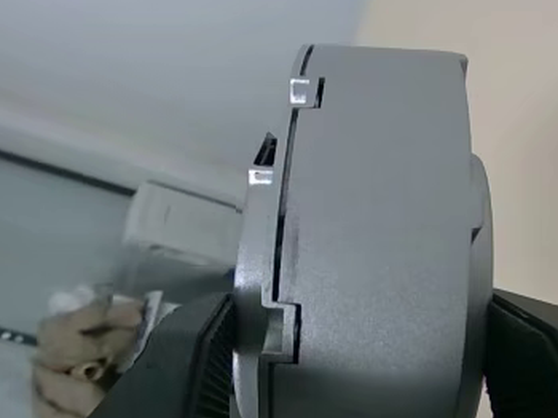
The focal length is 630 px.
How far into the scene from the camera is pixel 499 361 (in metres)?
0.088

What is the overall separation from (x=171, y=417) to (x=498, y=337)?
0.049 m

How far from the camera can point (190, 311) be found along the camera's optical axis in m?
0.089

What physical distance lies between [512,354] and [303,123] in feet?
0.153

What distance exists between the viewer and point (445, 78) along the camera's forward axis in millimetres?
107

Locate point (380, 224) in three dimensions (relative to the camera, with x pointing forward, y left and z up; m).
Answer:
(0.091, -0.015, -0.002)

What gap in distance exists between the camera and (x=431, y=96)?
104mm

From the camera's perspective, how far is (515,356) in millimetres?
83

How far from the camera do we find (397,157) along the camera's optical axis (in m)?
0.096

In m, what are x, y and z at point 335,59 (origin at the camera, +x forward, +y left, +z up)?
(0.111, -0.010, 0.026)

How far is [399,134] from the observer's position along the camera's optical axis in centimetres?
9.9

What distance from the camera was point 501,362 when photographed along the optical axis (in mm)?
88

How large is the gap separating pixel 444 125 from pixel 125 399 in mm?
63

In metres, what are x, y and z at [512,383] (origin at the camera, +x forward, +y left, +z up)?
(0.084, -0.031, -0.024)

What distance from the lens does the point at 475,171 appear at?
3.80 inches
